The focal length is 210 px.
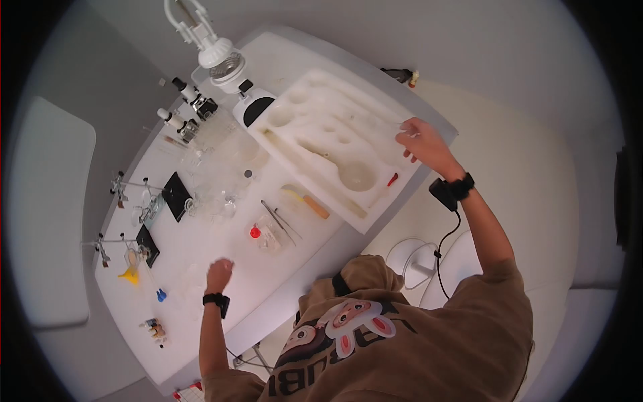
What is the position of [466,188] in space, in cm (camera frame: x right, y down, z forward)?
(25.6, -1.9, 28.2)

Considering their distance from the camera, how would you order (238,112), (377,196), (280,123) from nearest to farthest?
(377,196)
(280,123)
(238,112)

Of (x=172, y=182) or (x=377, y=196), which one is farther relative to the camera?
(x=172, y=182)

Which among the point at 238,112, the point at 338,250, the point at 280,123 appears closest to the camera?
the point at 280,123

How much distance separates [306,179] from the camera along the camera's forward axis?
0.53 meters

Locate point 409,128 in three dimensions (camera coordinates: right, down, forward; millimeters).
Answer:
(192, -147, 377)

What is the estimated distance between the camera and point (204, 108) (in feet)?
2.20

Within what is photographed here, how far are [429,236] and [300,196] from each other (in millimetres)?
1103

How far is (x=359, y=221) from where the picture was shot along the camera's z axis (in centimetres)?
49.1

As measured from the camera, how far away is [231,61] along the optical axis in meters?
0.45

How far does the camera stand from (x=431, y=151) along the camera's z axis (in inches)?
12.41

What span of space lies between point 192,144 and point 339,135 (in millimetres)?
589

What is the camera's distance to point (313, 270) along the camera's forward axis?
0.64 meters

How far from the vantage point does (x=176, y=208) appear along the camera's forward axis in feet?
2.39

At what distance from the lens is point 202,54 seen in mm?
363

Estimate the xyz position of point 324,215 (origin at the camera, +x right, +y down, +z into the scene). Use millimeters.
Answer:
(24, 48, 641)

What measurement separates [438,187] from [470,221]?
0.09 metres

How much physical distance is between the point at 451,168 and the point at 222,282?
0.59 metres

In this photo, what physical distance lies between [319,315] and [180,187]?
2.435 feet

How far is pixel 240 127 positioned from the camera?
0.70 meters

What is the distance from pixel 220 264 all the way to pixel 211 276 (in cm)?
4.7

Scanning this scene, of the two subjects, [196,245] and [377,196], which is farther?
[196,245]

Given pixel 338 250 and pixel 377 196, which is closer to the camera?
pixel 377 196
